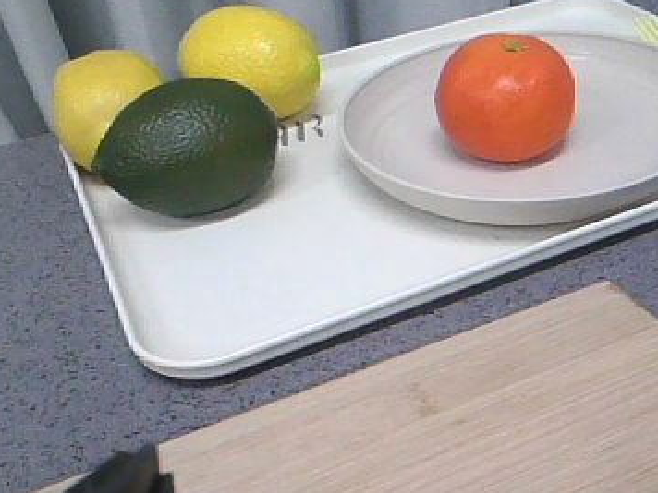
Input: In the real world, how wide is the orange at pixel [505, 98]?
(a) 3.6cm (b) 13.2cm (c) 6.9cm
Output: c
